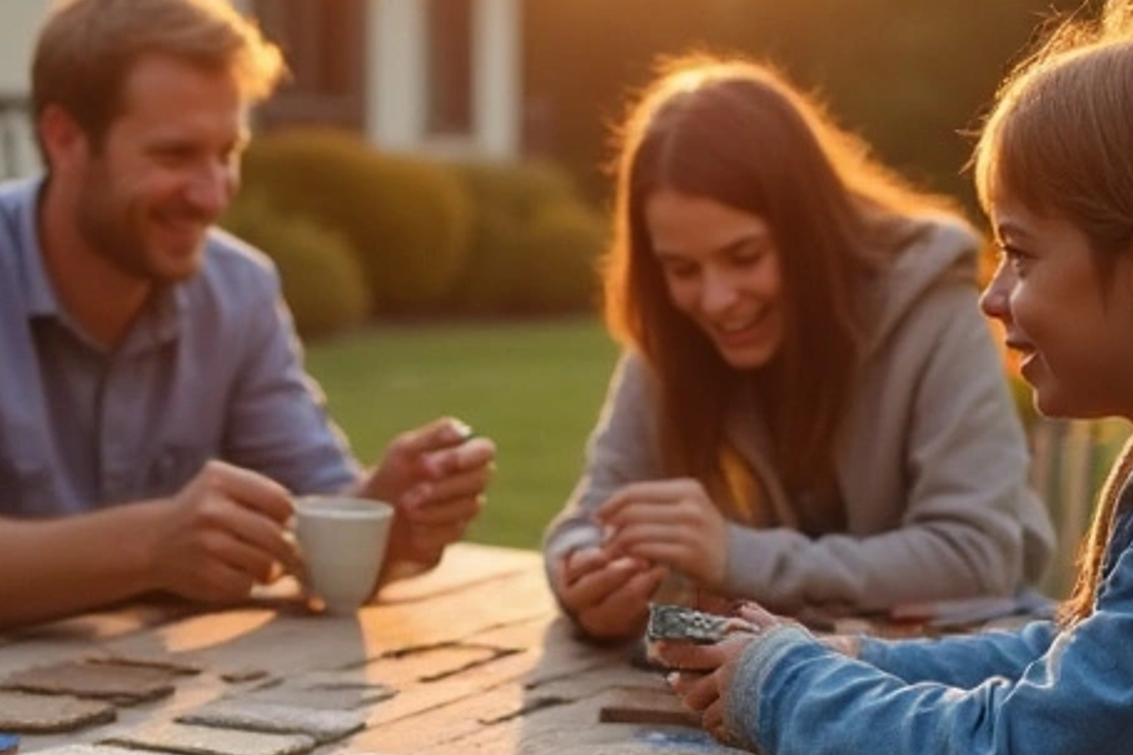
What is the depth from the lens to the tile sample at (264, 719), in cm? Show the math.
Edges: (190, 711), (364, 727)
Actual span parallel to the image plane ≈ 18.4 cm
Span in the image = √((364 − 190)² + (727 − 711)²) = 175 px
Focal length ≈ 2970 px
Depth = focal length × actual span ÷ span in the image = 2970 × 18.4 ÷ 175 = 312.3 cm
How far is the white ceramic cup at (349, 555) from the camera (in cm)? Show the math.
Edges: (343, 496), (343, 615)
Actual span parallel to the image plane ≈ 15.9 cm
Span in the image = 615 − 496 = 119 px
Depth = focal length × actual span ÷ span in the image = 2970 × 15.9 ÷ 119 = 396.8 cm
